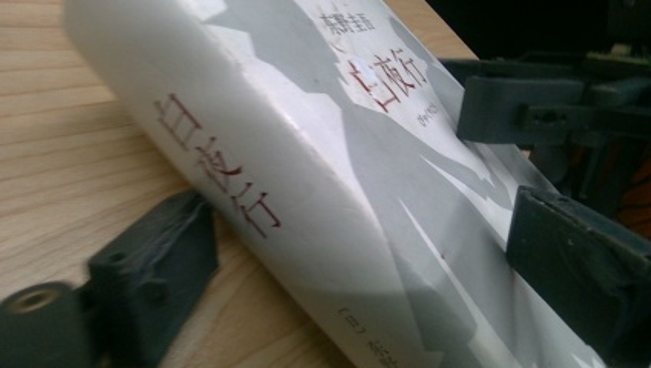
Quick one: depth of the spot at pixel column 395, row 201 in inches? -> 3.3
Which has more distance from the camera: the spot at pixel column 91, row 100 or the spot at pixel column 602, row 284? -> spot at pixel column 91, row 100
Estimate depth: the spot at pixel column 223, row 19. Give it in inches. -> 2.7
Can you tell how far the spot at pixel column 138, row 193 is from the camera in inches? -> 4.0
Where along the depth axis is the spot at pixel column 439, row 312, counting from the camera in inches? -> 3.1
